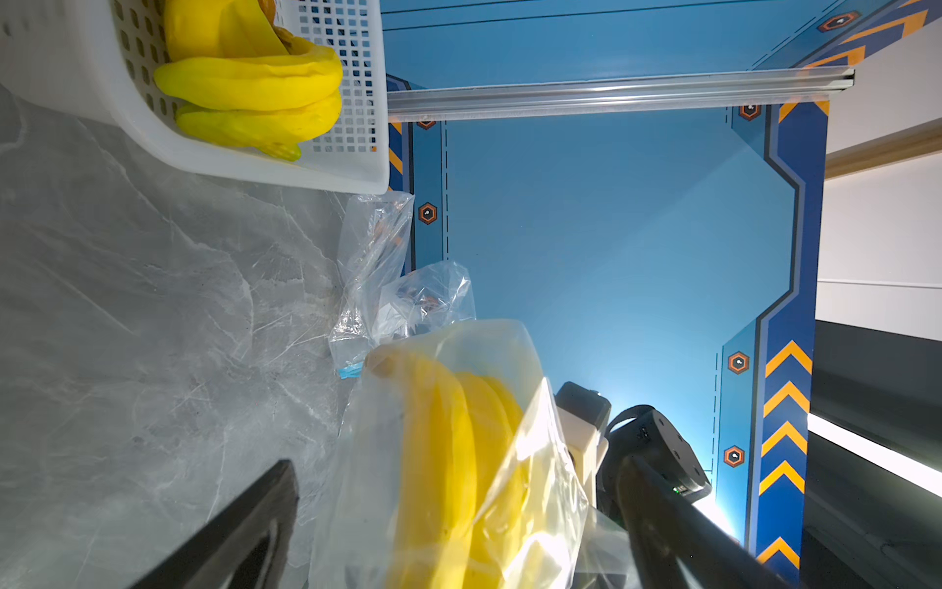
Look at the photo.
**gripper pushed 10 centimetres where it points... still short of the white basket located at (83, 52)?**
No

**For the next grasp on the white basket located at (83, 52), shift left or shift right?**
Left

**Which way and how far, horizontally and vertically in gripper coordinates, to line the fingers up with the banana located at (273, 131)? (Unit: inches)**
Left: 6.0 inches / up: 2.9 inches

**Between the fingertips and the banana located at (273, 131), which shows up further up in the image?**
The banana located at (273, 131)

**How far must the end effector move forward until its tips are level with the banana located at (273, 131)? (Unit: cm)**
About 23.3 centimetres

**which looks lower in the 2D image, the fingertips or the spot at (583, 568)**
The spot at (583, 568)

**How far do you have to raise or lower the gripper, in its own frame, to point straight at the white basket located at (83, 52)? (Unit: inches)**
Up: 4.1 inches

